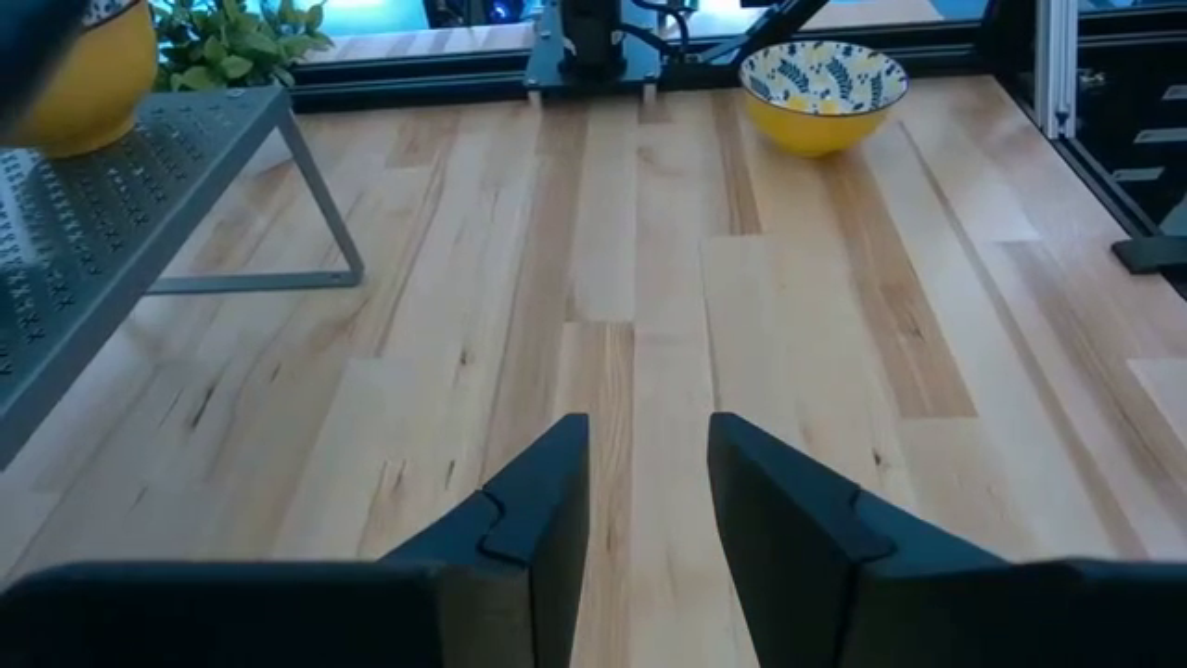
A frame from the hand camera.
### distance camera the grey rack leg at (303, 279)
42.1 centimeters

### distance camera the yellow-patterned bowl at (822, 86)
49.0 centimeters

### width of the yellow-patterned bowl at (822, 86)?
11.2 centimeters

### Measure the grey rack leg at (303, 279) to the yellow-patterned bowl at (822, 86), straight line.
43.1 centimeters

